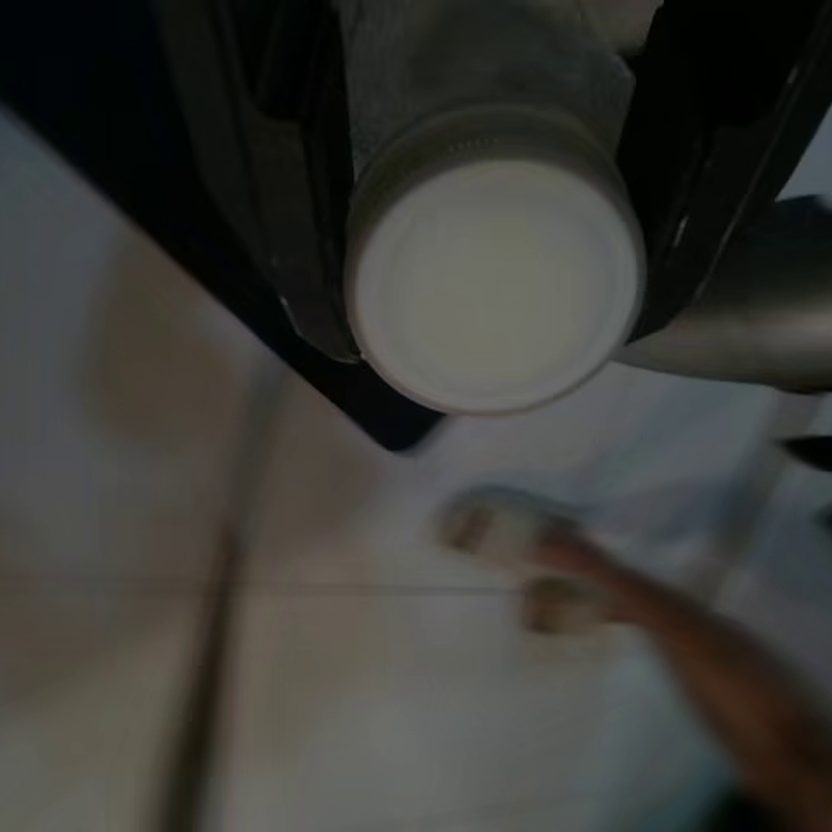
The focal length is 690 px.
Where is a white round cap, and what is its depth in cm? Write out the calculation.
Position in the image: (496, 276)
Edge pixels: (347, 286), (640, 286)
Size in pixels = 640 - 347 = 293 px
Real size ≈ 3.3 cm
Distance = focal length × real size / size in pixels = 690 × 3.3 / 293 = 7.8 cm
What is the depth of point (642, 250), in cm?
7.5
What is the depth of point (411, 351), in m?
0.083
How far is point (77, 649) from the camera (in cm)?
89.1
